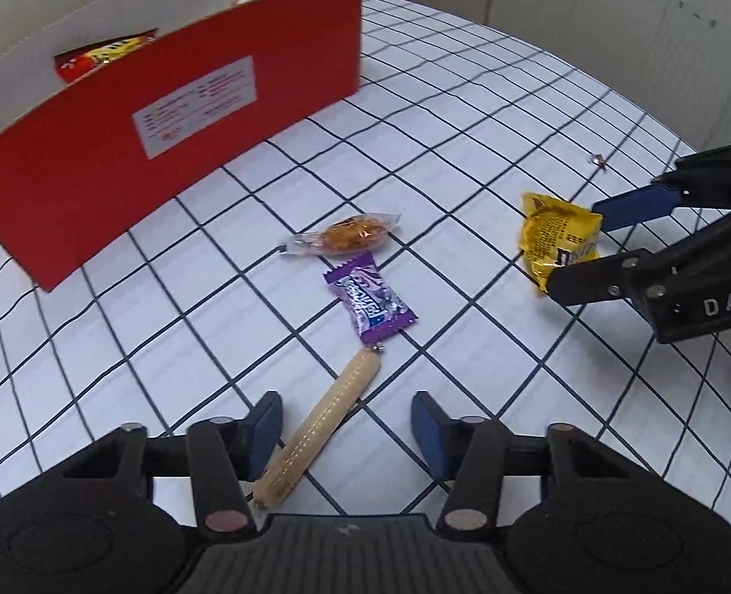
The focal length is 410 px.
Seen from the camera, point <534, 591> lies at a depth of 0.041 m.
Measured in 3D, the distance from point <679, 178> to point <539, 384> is 0.134 m.
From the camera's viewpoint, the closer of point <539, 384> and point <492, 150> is point <539, 384>.
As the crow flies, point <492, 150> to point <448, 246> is 0.103 m.
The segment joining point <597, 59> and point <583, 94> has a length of 1.600 m.
